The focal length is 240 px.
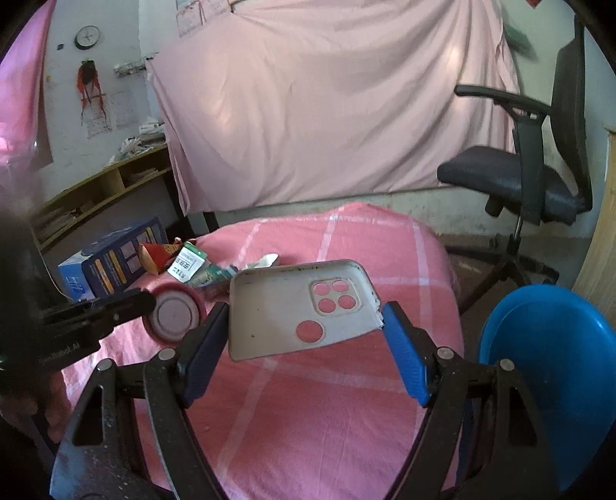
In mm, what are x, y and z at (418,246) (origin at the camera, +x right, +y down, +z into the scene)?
(123, 1, 233)

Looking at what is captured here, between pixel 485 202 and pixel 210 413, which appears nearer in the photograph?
pixel 210 413

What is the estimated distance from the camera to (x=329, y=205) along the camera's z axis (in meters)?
1.240

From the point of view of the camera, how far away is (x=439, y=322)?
0.151m

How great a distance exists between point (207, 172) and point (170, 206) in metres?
0.525

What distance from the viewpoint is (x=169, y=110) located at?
1085 mm

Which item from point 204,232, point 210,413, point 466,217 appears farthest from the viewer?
point 204,232

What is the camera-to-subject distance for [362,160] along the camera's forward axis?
1.020m

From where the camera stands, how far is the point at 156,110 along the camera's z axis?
118.4cm

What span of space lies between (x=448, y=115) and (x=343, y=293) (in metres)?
1.051

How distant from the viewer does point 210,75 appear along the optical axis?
962mm

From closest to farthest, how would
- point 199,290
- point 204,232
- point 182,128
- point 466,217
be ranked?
1. point 199,290
2. point 466,217
3. point 182,128
4. point 204,232

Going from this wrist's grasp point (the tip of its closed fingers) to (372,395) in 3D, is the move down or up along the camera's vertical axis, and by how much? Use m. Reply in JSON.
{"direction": "down", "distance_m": 0.053}

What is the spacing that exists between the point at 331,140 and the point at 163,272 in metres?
0.953

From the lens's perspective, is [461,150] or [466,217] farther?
[466,217]

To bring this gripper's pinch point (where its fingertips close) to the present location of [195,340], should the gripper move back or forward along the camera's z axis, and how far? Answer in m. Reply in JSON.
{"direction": "back", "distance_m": 0.051}

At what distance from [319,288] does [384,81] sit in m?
1.053

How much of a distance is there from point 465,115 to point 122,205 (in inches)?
74.24

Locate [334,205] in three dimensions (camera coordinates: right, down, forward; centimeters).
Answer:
(16.2, -21.3, 123.3)

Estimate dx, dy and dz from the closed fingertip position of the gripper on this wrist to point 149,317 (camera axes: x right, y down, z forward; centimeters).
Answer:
(-12.4, 2.1, 2.5)

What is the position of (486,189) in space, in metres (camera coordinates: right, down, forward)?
(0.427, -0.132, 0.420)

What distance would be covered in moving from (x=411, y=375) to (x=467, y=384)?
2.4cm

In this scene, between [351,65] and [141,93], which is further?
[141,93]

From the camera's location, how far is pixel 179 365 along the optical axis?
0.064 m

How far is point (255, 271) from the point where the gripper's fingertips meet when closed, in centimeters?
3.6

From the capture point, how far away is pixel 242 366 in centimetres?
15.1

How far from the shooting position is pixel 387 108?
0.861 meters
